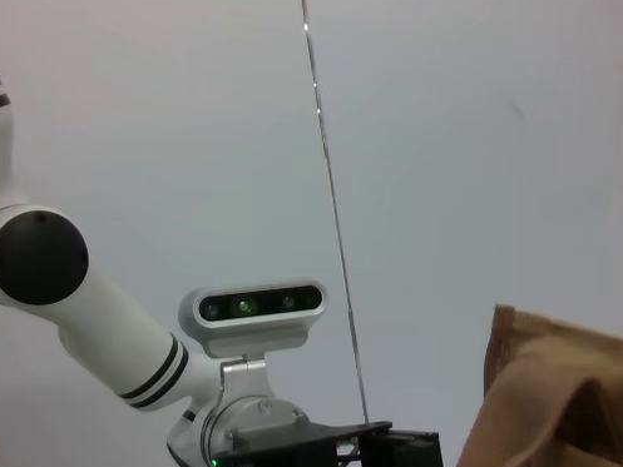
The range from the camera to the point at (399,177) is 86 centimeters.
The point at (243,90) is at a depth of 84 centimeters.
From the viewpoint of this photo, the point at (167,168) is 83 centimeters away.
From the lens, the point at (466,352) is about 87 centimeters away.
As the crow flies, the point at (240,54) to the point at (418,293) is 33 centimeters.
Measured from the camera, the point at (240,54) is 84 centimeters away.
